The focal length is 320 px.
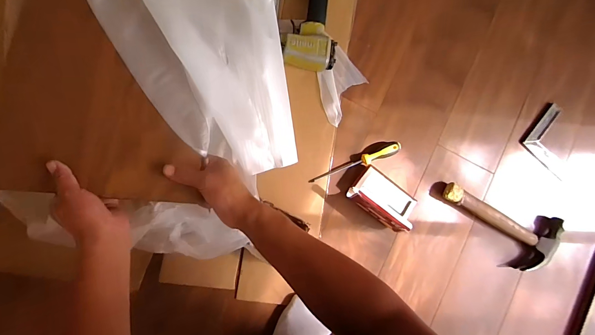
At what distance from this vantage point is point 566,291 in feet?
2.262

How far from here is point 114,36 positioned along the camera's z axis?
1.635ft

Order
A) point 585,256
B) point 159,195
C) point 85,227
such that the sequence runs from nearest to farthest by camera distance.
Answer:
point 85,227
point 159,195
point 585,256

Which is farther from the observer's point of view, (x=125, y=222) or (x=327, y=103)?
(x=327, y=103)

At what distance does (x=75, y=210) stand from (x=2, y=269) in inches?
8.01

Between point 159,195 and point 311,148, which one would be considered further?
point 311,148

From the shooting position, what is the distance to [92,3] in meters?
0.503

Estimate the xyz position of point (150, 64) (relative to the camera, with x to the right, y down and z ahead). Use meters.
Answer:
(-0.226, -0.159, 0.487)

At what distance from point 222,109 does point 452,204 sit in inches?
20.25

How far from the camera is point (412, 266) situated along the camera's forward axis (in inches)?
26.91

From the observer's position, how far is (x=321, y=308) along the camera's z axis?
42.0 centimetres

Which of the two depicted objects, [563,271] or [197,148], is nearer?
[197,148]

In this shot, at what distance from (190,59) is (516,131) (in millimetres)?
697

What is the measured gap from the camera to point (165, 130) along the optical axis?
471 mm

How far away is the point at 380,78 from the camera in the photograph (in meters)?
0.687

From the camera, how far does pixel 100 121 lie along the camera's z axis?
1.511ft

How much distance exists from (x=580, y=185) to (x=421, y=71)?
0.479 m

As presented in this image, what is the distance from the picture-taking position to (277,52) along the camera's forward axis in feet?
1.747

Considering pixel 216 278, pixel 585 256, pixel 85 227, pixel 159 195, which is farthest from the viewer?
pixel 585 256

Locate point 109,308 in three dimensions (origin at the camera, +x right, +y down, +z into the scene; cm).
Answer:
(-23.1, 17.3, 38.8)

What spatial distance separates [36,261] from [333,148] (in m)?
0.561

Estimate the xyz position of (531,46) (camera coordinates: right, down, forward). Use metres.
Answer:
(0.529, -0.273, 0.713)

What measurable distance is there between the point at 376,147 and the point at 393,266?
0.849 feet
